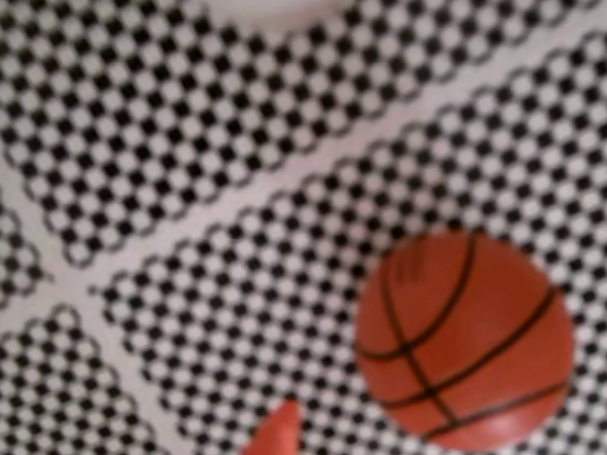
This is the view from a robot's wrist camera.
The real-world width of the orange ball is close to 51 mm.
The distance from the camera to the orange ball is 82 mm.
